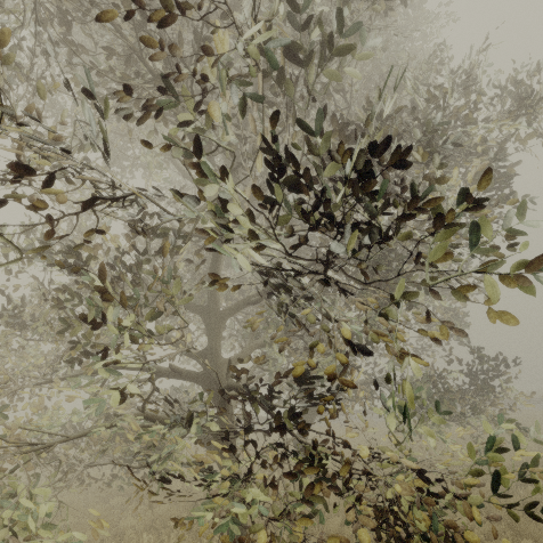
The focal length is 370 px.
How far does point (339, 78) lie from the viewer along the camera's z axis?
3277 millimetres

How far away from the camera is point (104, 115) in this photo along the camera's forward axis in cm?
205

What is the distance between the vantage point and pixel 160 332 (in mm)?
3932

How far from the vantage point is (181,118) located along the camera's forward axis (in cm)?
264

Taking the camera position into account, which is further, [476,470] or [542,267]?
[476,470]

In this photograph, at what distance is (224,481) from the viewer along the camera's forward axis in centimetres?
386

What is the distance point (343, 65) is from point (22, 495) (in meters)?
5.64

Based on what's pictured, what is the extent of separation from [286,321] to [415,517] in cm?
219

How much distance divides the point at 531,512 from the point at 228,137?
3.77 metres

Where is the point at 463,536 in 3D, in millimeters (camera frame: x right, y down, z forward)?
(1606, 2217, 2996)

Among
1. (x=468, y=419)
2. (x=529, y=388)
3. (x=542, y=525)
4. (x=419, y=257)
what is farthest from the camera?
(x=529, y=388)

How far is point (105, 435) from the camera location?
6812mm

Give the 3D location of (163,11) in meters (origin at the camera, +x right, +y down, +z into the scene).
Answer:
(-0.56, -1.34, 1.92)

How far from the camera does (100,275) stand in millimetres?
3044

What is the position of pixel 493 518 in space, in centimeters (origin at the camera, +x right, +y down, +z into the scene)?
(164, 182, 265)

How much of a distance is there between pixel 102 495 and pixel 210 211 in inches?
500

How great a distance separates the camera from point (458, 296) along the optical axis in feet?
7.08

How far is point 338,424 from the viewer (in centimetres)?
2283

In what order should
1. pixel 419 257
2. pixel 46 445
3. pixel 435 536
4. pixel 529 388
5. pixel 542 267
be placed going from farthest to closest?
pixel 529 388
pixel 46 445
pixel 435 536
pixel 419 257
pixel 542 267

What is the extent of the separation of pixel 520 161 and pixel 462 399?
6.88m

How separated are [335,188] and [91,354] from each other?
4332mm

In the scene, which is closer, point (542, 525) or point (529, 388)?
point (542, 525)

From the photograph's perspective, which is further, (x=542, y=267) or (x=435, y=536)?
(x=435, y=536)
